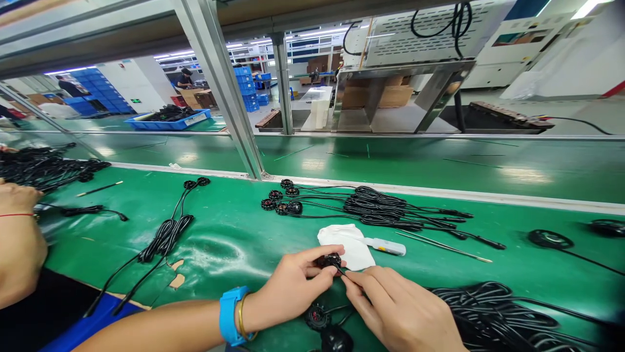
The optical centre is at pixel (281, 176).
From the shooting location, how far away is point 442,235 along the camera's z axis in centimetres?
30.7

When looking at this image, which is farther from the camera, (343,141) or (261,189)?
(343,141)

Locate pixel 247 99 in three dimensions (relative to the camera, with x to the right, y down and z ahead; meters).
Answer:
(-0.802, -2.368, 3.564)

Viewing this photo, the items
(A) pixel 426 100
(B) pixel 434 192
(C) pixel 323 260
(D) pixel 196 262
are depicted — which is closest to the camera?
(C) pixel 323 260

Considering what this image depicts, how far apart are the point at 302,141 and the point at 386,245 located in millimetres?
631

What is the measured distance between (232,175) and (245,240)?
30.2 centimetres

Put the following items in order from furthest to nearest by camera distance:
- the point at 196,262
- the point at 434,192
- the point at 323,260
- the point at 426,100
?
the point at 426,100 → the point at 434,192 → the point at 196,262 → the point at 323,260

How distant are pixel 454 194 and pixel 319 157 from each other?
1.645 feet

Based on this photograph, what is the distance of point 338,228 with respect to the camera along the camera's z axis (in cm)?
32.0

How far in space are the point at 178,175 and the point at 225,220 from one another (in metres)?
0.368

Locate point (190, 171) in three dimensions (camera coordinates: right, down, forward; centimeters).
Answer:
(-35.9, -2.3, 60.4)

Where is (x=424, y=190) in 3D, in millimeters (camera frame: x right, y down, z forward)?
(382, 52, 409)

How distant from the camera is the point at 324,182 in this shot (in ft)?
1.530

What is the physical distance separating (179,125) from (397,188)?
1.300 m

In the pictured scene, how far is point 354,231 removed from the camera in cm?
31.6

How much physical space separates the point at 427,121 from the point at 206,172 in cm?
94.0

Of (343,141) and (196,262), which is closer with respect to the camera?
(196,262)

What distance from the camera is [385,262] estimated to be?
0.279m

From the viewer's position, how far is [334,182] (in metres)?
0.465

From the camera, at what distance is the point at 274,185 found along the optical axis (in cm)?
49.2

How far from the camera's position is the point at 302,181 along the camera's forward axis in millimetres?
481

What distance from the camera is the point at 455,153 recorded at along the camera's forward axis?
651 millimetres

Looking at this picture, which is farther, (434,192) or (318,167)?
(318,167)
